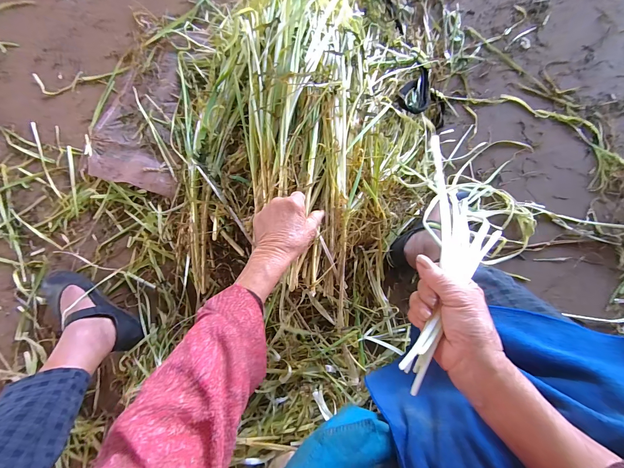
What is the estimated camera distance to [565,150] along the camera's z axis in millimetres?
635

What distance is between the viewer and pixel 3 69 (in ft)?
2.137

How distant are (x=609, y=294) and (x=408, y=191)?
471mm

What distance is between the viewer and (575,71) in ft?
2.194

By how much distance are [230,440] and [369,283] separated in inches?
15.12

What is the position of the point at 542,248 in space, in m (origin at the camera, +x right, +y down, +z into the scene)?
(0.494, 0.031, 0.592)

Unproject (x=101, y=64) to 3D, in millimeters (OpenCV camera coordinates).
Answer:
(-502, -405, 659)

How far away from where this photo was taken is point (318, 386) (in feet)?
1.621

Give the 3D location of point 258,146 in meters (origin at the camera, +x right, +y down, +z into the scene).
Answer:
(-0.086, -0.142, 0.447)

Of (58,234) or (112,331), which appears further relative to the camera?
(58,234)

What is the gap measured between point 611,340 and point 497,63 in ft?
2.196

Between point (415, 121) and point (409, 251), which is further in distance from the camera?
point (415, 121)

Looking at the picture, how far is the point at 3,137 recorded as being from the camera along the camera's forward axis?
2.065 feet

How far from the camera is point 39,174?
2.024 ft

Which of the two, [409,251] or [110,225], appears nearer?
[409,251]

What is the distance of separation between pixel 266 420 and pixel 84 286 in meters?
0.433

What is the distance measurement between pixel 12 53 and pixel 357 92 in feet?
2.736

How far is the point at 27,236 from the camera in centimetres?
59.4

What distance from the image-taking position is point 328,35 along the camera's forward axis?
48.6 cm

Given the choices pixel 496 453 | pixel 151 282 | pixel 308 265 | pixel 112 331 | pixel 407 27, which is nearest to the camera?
pixel 496 453

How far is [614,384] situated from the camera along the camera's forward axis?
0.794 ft

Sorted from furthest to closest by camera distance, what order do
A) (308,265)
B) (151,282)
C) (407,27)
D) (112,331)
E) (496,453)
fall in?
(407,27) > (151,282) > (112,331) > (308,265) > (496,453)

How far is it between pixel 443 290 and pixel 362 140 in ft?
0.996
